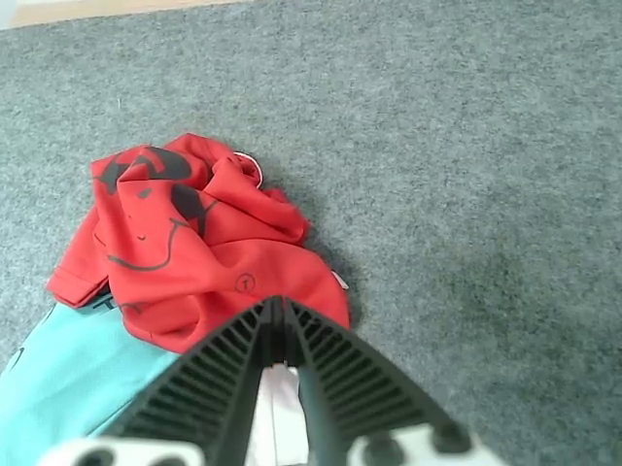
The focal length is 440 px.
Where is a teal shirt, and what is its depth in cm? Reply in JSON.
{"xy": [79, 369], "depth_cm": 24.4}
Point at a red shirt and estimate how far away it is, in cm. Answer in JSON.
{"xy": [189, 243], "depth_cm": 22.8}
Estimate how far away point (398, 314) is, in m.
0.289
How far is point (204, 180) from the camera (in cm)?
29.7
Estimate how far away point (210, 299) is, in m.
0.234
